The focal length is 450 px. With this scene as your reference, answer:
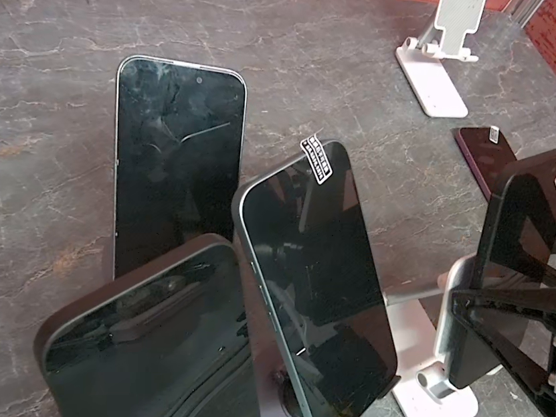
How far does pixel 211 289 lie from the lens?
6.47 inches

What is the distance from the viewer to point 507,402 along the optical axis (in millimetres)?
363

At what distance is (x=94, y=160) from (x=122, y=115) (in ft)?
0.47

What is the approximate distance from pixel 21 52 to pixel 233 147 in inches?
10.14

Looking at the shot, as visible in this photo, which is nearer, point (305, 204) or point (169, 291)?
point (169, 291)

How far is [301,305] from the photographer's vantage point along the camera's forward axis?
220mm

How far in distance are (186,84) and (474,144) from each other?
390 millimetres

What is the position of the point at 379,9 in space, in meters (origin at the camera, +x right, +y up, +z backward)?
(0.144, 0.259, -0.646)

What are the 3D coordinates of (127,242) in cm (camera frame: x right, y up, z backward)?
(-8.6, -1.9, -26.4)

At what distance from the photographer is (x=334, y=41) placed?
0.57m

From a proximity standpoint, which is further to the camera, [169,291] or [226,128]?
[226,128]

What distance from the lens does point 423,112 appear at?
1.792 ft

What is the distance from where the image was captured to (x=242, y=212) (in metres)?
0.20

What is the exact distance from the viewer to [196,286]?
0.16 metres

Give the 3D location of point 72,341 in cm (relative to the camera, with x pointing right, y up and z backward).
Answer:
(-6.0, -3.7, -13.3)

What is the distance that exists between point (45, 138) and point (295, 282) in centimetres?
26.2

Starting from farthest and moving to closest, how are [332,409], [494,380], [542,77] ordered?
1. [542,77]
2. [494,380]
3. [332,409]

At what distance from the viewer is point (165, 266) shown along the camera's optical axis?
14.9 centimetres

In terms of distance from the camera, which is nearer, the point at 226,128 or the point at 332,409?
the point at 332,409

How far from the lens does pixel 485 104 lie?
1.969 ft

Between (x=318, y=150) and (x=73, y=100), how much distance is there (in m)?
0.27

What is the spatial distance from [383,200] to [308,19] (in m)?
0.26

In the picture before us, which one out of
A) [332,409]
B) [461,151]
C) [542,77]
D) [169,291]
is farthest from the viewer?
[542,77]
